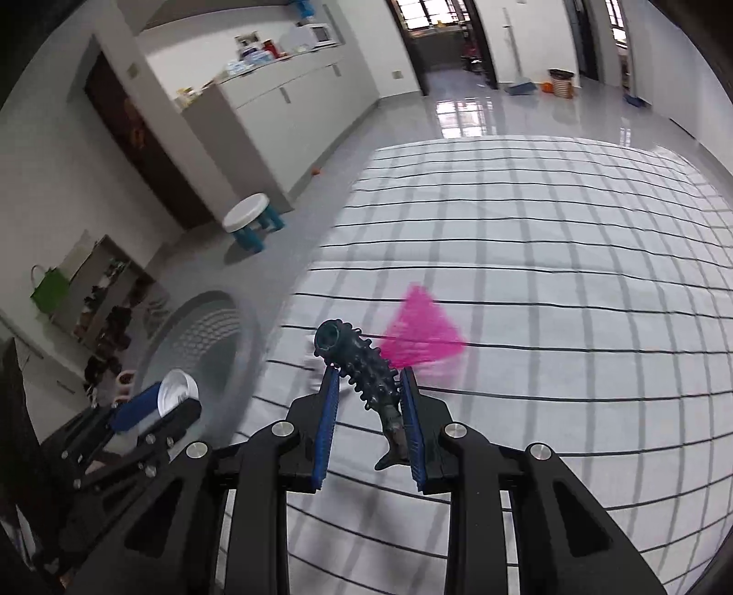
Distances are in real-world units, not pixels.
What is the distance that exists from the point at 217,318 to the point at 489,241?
385 mm

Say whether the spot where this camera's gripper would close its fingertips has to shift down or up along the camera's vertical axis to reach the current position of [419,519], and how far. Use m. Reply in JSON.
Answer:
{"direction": "down", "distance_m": 0.097}

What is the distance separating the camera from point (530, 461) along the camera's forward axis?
6.1 centimetres

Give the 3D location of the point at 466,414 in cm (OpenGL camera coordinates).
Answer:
(6.8, -7.1, -17.6)

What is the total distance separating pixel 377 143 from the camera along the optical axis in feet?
5.593

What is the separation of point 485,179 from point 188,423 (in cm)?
41.0

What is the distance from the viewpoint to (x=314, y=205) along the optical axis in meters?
1.402

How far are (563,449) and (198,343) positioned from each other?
1.620 feet

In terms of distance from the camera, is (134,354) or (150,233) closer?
(134,354)

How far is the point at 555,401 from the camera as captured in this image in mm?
156

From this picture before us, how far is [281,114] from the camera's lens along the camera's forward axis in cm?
125.1

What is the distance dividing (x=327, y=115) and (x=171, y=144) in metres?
1.103

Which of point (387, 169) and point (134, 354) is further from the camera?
point (134, 354)

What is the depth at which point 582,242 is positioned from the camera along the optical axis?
21.4 centimetres

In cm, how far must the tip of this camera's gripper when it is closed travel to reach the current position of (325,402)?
4.0

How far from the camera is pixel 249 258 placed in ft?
4.314

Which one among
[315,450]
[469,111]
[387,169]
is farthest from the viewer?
[469,111]

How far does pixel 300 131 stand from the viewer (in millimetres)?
1430

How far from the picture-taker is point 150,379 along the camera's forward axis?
0.337 metres

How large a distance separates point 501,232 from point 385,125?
7.213ft

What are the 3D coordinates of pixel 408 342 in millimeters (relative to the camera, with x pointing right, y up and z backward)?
(29, -21, -194)

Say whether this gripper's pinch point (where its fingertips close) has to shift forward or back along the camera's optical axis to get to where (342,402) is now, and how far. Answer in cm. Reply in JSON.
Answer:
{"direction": "forward", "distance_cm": 8.5}

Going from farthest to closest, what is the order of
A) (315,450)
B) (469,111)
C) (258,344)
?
(469,111)
(258,344)
(315,450)

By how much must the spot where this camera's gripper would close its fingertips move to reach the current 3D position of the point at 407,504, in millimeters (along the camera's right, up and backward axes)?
(25, -90, -23)

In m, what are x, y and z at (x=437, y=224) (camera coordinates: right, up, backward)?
(0.077, 0.098, -0.296)

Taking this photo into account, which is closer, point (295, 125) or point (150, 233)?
point (295, 125)

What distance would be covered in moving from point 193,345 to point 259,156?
3.861 feet
